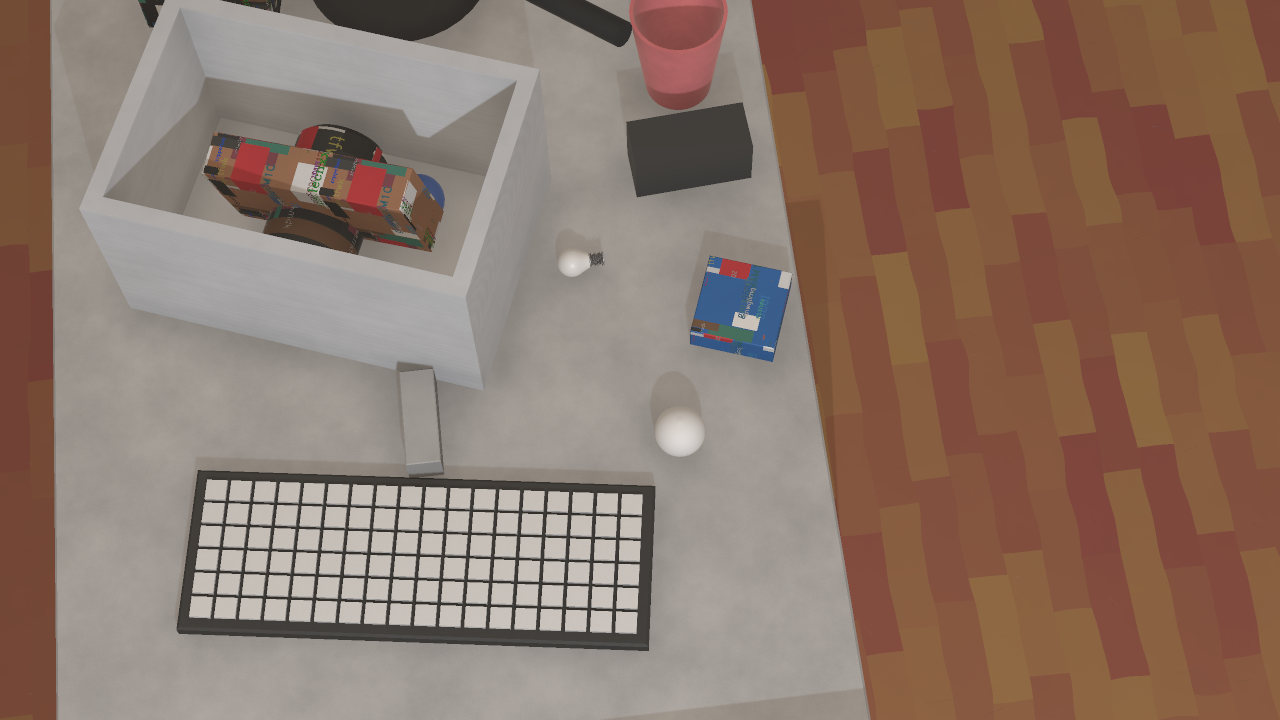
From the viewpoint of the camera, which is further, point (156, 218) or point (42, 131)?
point (42, 131)

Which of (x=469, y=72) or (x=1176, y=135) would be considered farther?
(x=1176, y=135)

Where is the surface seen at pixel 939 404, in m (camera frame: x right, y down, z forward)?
(0.336, 0.050, 2.468)

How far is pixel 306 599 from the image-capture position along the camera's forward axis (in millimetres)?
1672

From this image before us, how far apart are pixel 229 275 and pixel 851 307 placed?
1009mm

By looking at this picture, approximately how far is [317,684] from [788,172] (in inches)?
44.32

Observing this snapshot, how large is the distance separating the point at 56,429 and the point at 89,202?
0.211 metres

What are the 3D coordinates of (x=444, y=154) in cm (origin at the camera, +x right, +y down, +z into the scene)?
(-16.1, -17.0, 181.7)

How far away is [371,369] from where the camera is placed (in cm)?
176.5

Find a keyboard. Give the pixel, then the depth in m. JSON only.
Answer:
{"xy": [419, 560], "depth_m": 1.683}

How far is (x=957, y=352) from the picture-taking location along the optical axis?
2495 millimetres

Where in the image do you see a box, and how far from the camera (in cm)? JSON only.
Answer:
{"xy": [324, 188], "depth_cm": 169.0}

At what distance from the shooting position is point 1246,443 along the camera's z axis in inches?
96.21

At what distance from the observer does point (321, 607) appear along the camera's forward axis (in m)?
1.666

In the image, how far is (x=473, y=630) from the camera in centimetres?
166.0

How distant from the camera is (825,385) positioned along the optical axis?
2.480 metres

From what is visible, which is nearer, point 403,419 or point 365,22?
point 403,419

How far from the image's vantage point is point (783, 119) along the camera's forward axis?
2624mm

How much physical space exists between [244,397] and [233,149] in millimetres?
199
